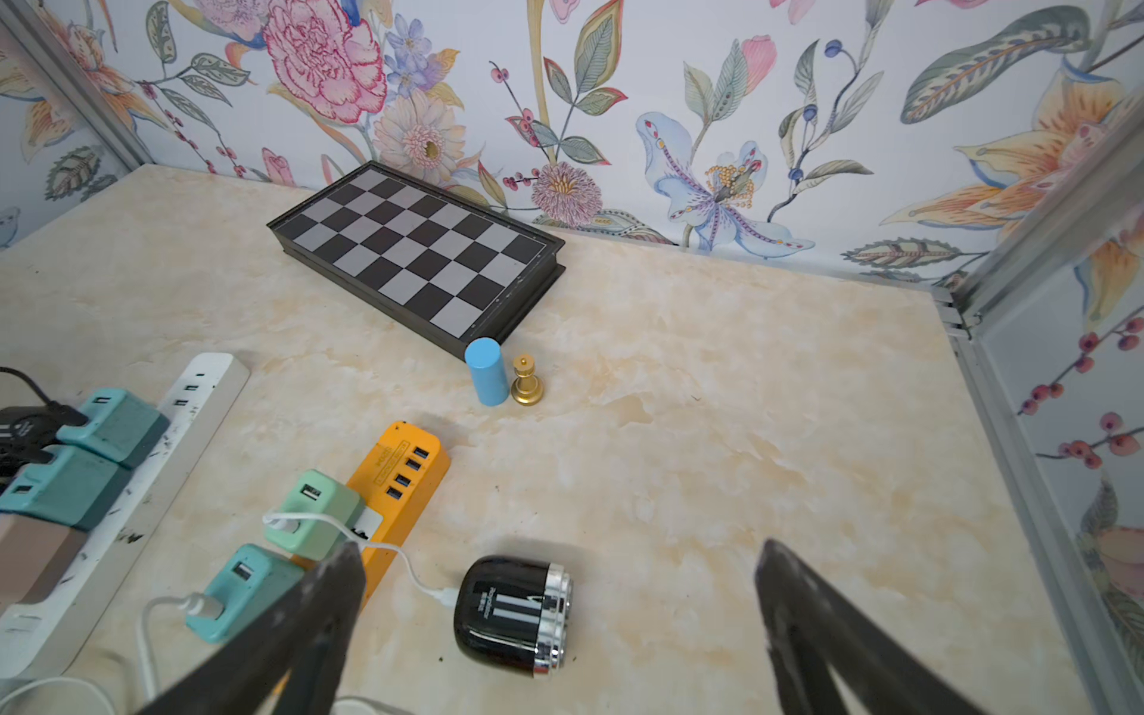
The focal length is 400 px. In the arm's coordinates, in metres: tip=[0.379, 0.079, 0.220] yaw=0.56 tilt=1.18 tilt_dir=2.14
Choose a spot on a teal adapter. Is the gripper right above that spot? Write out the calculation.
Teal adapter: at (256, 577)
Where the gripper would land: (566, 659)
Error right in the picture ≈ -0.166 m
Error up in the picture ≈ 0.027 m
Picture right, in the arm's axes = (cos(yaw), sin(yaw)) = (cos(0.56), sin(0.56)) = (0.847, 0.531)
Picture up, in the arm's axes = (-sin(yaw), cos(yaw)) = (-0.531, 0.847)
Move = error right × picture right + error up × picture up = -0.166 × (0.847, 0.531) + 0.027 × (-0.531, 0.847) = (-0.155, -0.065) m
Target = tip + move = (0.379, 0.079) + (-0.155, -0.065) = (0.224, 0.014) m
Length of the move = √((-0.155)² + (-0.065)²) = 0.168 m
Lined up (within 0.02 m)? 0.168 ≥ 0.02, so no
